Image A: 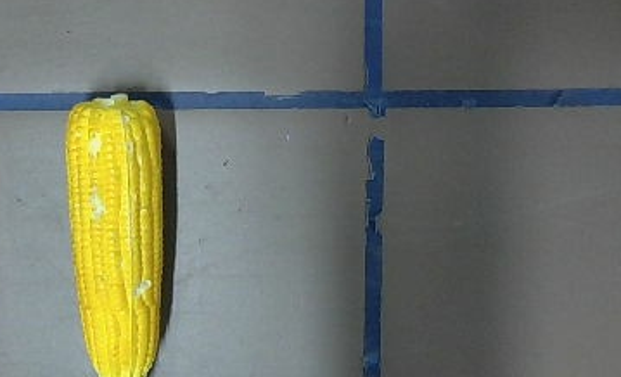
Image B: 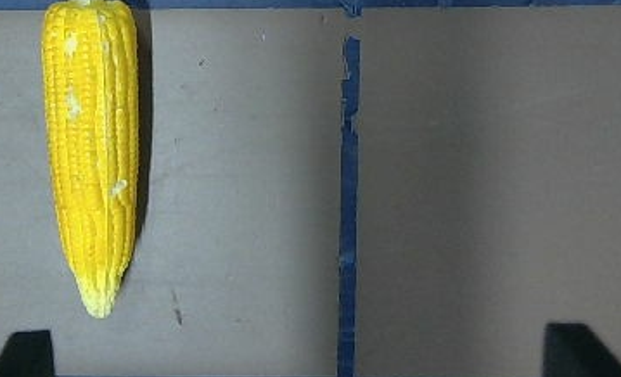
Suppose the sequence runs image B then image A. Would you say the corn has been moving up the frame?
no
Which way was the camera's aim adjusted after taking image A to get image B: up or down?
down
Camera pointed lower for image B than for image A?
yes
